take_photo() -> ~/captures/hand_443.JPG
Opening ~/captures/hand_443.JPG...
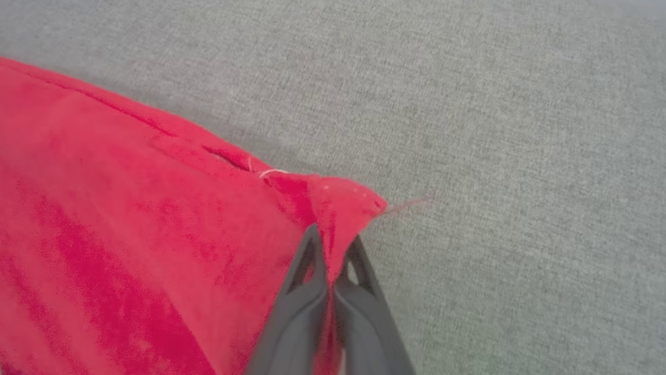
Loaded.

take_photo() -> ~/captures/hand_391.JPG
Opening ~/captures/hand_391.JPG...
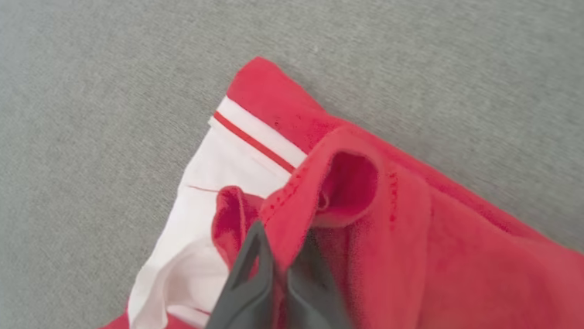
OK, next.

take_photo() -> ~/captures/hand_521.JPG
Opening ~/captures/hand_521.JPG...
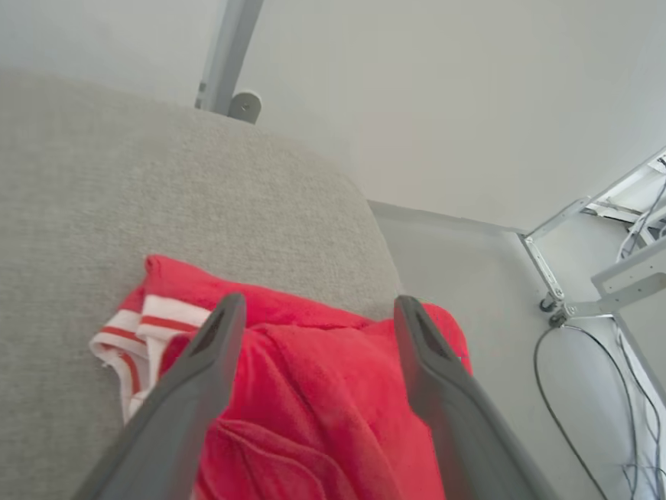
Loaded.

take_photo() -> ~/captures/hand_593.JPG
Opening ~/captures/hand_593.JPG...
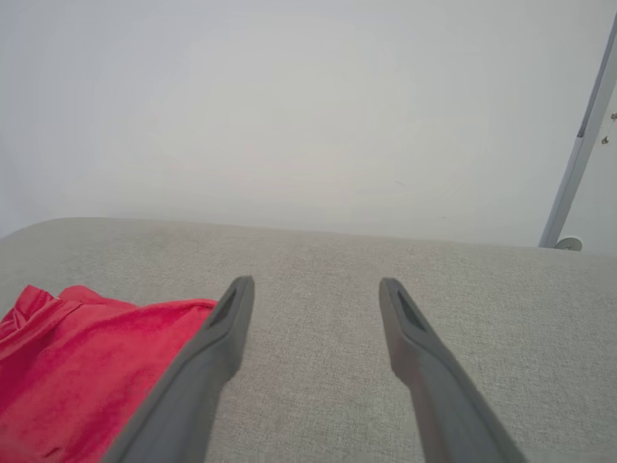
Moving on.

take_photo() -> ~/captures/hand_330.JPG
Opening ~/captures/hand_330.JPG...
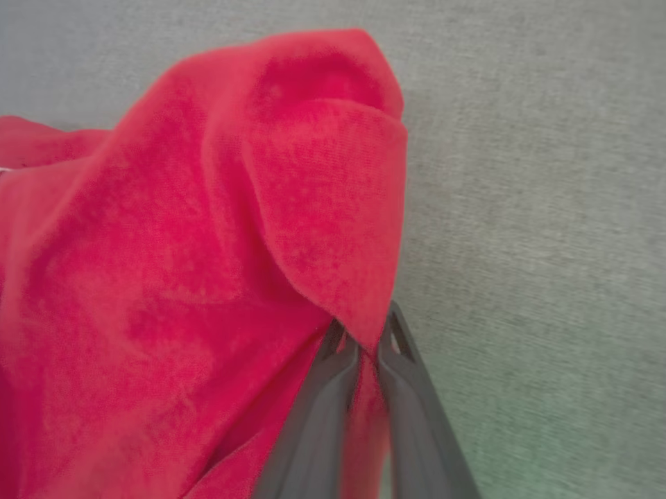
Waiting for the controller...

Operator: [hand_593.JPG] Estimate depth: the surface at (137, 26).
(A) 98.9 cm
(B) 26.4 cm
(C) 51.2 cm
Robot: (C)
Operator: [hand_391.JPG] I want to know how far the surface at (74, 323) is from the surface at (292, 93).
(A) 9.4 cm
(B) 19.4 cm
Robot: (B)
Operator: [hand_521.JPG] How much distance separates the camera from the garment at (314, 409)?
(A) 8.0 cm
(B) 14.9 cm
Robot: (B)
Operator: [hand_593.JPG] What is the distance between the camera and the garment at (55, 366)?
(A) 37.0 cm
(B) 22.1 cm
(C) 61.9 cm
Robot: (B)
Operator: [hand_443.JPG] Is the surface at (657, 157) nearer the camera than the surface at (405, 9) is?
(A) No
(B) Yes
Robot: (B)
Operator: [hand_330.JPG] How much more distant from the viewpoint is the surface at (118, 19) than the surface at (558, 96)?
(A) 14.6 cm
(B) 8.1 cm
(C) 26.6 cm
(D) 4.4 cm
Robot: (B)
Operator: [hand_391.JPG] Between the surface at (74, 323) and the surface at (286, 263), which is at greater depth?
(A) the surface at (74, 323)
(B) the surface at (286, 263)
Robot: (A)
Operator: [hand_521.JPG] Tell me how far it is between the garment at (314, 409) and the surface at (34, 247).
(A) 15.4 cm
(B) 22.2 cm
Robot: (A)
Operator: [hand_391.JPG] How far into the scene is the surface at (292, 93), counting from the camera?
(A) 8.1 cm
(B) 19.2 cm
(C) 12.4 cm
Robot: (B)
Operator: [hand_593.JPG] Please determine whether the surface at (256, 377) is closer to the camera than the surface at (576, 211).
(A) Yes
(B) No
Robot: (A)
